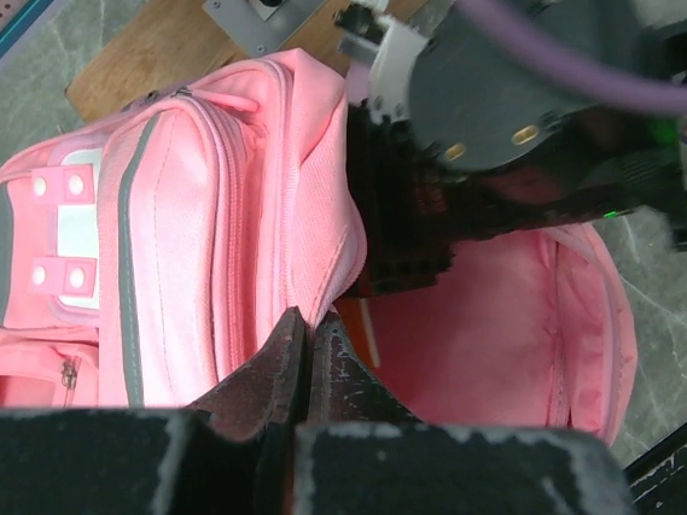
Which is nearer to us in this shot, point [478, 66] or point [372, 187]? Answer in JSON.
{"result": "point [478, 66]"}

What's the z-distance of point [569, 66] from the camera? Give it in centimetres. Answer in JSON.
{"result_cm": 13.5}

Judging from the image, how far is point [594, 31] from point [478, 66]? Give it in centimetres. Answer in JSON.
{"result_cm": 3.2}

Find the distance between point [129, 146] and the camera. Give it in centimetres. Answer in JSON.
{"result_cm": 18.7}

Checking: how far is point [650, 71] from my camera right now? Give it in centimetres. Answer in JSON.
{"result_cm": 13.6}

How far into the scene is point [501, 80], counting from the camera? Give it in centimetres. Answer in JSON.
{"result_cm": 15.0}

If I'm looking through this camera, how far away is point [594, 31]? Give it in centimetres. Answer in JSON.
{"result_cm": 13.4}

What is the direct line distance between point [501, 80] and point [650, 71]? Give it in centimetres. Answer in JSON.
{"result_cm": 3.8}

